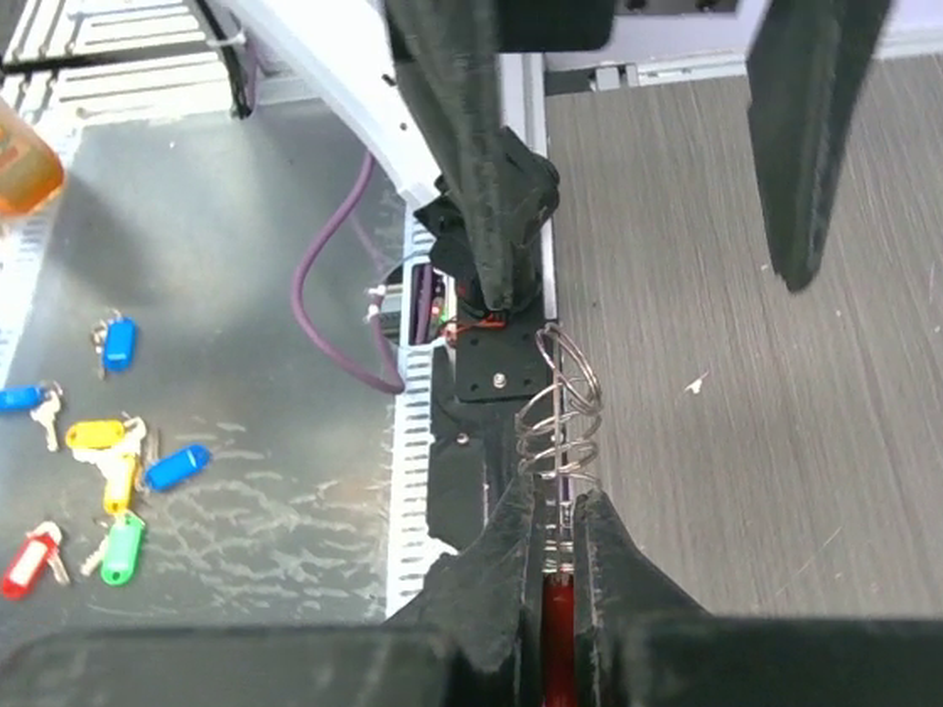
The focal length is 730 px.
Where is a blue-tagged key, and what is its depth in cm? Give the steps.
Location: (183, 464)
Edge pixels: (147, 484), (207, 451)
Size in pixels = √((207 − 147)² + (484 − 451)²) = 68 px
Physical size ≈ 4.9 cm
Distance from the camera = focal length × physical size / size in pixels = 730 × 4.9 / 68 = 52.6 cm
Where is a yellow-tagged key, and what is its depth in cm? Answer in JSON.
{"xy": [96, 434], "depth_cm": 56.4}
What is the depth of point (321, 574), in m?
0.507
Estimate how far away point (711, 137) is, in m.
0.650
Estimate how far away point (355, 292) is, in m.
0.608
